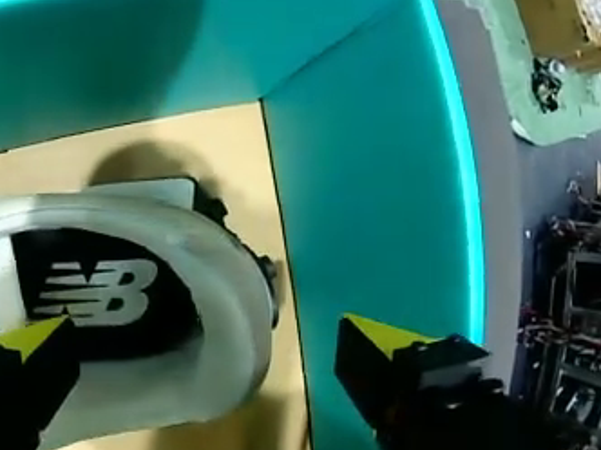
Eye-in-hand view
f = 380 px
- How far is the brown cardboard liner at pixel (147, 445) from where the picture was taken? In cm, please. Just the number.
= 19.6
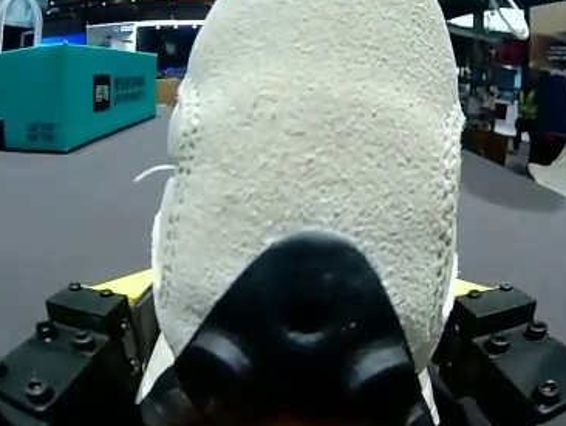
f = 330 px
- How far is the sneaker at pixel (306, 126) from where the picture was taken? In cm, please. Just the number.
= 5.7
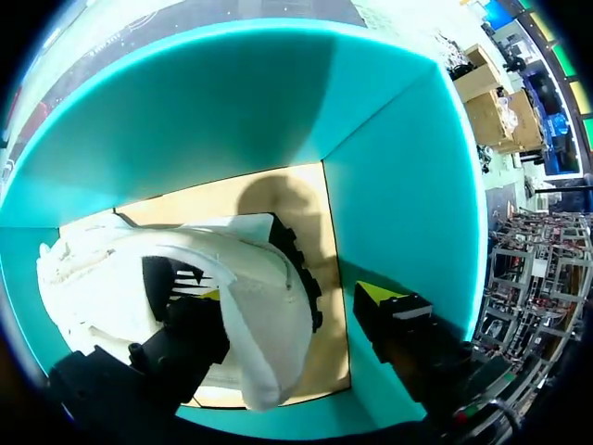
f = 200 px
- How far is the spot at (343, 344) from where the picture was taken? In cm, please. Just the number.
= 17.6
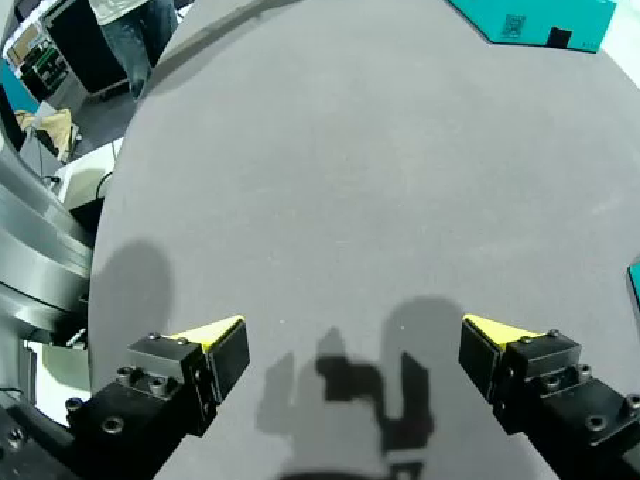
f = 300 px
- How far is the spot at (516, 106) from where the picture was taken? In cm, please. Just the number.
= 29.3
